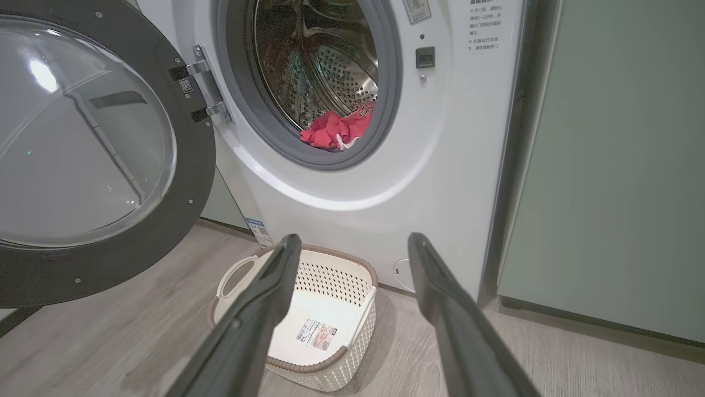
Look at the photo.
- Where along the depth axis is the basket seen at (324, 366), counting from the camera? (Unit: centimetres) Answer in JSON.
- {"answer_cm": 39.9}
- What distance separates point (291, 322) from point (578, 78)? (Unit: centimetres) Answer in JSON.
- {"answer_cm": 66.3}
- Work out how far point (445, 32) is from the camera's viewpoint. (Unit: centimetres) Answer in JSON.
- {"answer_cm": 30.4}
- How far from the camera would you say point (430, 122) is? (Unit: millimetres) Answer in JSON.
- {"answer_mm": 375}
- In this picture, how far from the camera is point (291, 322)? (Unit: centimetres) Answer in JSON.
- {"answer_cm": 64.3}
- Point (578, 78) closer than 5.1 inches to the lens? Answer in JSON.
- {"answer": false}
